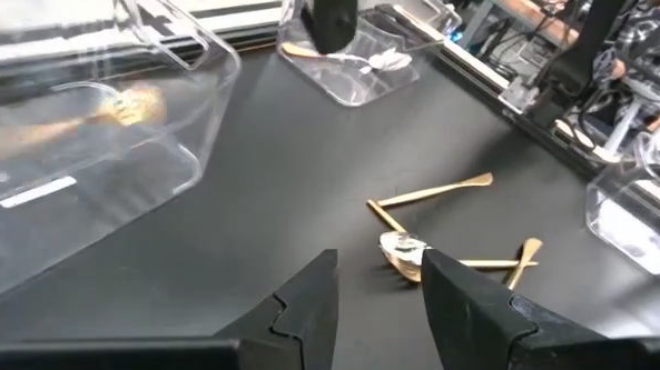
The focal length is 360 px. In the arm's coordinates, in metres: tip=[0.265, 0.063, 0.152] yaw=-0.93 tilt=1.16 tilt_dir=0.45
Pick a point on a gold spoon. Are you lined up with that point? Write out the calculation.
Gold spoon: pixel (531, 245)
Where the gripper would land if it went straight down: below the image
Gap right in the image ≈ 0.285 m
Gap up in the image ≈ 0.195 m
Image right, in the arm's axes = (cos(yaw), sin(yaw)) = (cos(-0.93), sin(-0.93)) = (0.598, -0.802)
Image up, in the arm's axes = (-sin(yaw), cos(yaw)) = (0.802, 0.598)
Move = gap right × image right + gap up × image up = 0.285 × (0.598, -0.802) + 0.195 × (0.802, 0.598) = (0.327, -0.112) m
Target = tip + move = (0.265, 0.063) + (0.327, -0.112) = (0.592, -0.049) m
Distance to move = √(0.327² + (-0.112)²) = 0.346 m
Lined up (within 0.02 m)? 0.346 ≥ 0.02, so no
